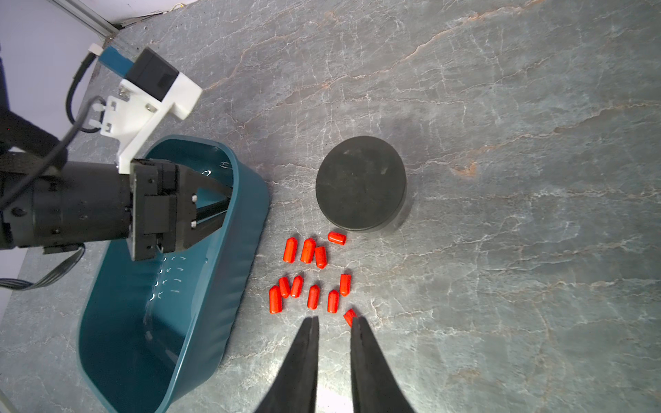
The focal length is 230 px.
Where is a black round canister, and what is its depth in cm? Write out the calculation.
Location: (360, 182)
Edges: (361, 136), (361, 231)
Span in the image = 231 - 136 = 95 px
Real span ≈ 6.8 cm
Distance = focal length · real span / span in the image = 230 · 6.8 / 95 = 16.5 cm
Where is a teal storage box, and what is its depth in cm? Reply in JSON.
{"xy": [243, 243], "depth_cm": 22.8}
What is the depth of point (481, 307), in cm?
17.5
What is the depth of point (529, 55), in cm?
20.1
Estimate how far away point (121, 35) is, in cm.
52.7
